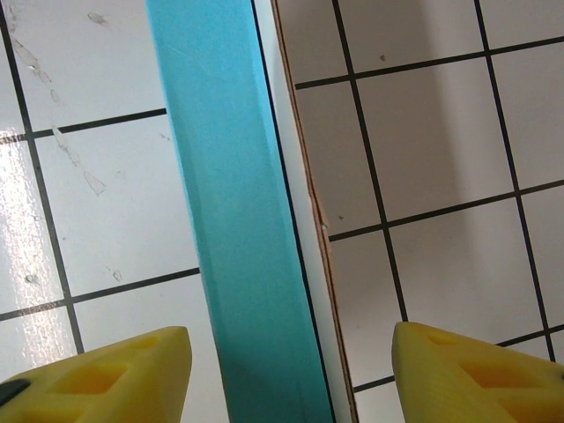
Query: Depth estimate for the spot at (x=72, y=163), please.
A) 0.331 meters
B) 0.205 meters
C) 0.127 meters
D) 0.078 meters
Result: B
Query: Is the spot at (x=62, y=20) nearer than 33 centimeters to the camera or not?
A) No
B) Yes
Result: B
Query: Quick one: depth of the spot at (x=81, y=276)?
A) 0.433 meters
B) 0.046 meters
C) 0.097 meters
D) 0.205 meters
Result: D
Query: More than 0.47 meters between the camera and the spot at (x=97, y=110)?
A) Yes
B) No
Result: B
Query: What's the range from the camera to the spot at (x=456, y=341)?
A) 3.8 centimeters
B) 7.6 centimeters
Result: B
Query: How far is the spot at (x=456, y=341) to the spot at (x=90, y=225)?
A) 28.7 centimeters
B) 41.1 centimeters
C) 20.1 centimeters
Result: C
